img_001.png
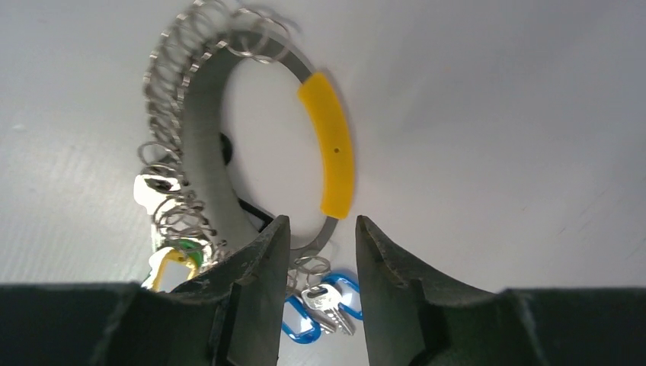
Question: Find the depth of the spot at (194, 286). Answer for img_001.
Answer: approx. 7.2 centimeters

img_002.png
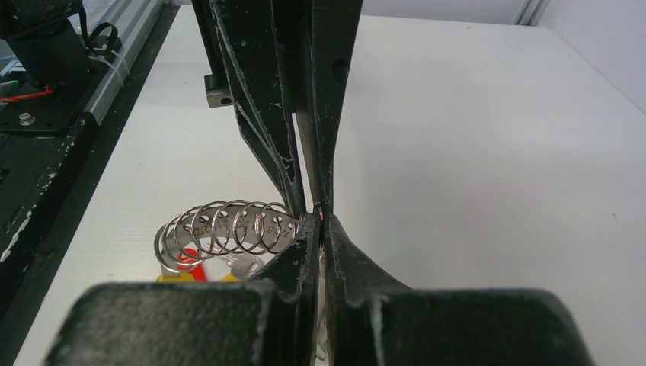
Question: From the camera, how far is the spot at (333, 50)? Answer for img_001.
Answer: approx. 16.5 centimeters

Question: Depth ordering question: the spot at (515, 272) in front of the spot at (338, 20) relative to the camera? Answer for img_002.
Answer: no

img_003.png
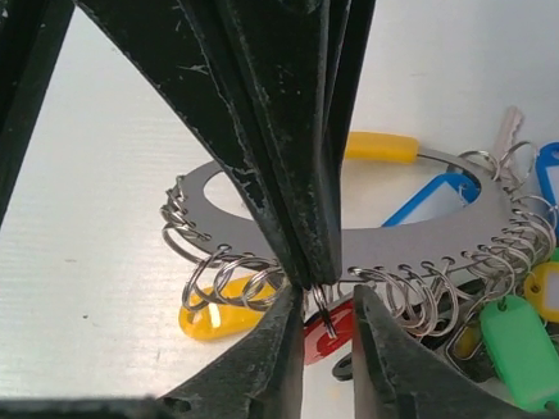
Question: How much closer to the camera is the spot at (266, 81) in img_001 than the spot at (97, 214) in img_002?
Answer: 12.3 centimeters

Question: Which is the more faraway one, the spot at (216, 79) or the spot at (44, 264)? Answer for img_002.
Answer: the spot at (44, 264)

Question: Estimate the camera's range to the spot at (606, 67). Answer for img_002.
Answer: approx. 52.5 centimeters

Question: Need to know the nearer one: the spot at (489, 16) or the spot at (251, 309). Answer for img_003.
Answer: the spot at (251, 309)

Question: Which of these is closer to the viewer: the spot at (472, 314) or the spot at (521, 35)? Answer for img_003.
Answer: the spot at (472, 314)

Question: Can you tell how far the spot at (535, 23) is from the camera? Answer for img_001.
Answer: approx. 16.9 centimeters

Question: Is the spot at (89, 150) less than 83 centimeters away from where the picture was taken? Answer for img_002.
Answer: yes

